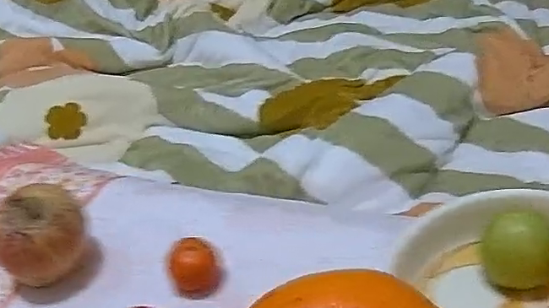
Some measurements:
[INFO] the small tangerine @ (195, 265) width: 3.7 cm.
